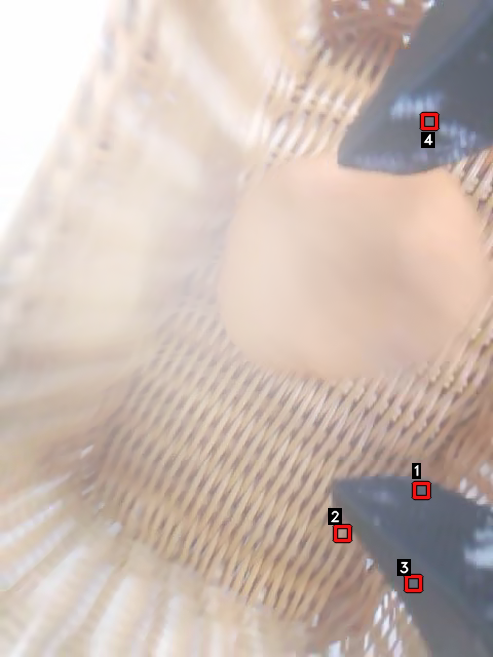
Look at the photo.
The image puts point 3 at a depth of 0.083 metres.
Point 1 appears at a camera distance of 0.122 metres.
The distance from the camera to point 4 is 0.102 metres.
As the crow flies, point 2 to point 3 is 0.169 metres.
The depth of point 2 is 0.242 metres.
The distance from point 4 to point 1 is 0.080 metres.
